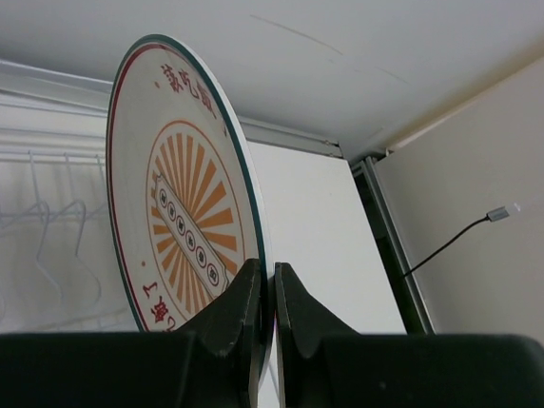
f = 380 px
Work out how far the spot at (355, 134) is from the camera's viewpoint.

approx. 0.834 meters

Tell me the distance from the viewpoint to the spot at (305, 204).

approx. 0.600 meters

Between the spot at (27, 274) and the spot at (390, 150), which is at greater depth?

the spot at (390, 150)

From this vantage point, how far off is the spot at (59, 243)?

approx. 0.343 meters

